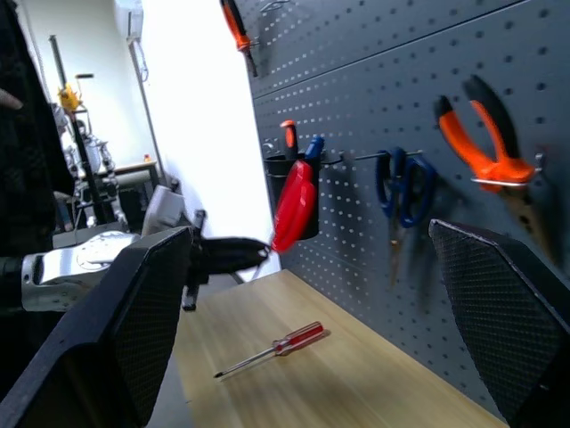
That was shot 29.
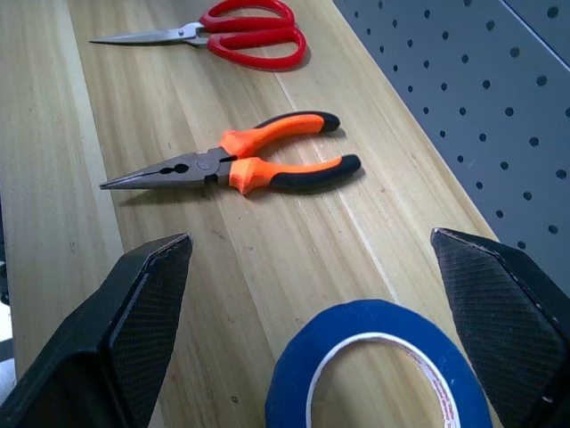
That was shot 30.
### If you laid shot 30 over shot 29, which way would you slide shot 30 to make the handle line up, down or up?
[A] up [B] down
B

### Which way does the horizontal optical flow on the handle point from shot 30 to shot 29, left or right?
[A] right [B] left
A

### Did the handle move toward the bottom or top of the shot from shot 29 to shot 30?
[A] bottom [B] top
B

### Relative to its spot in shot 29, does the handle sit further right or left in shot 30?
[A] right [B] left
B

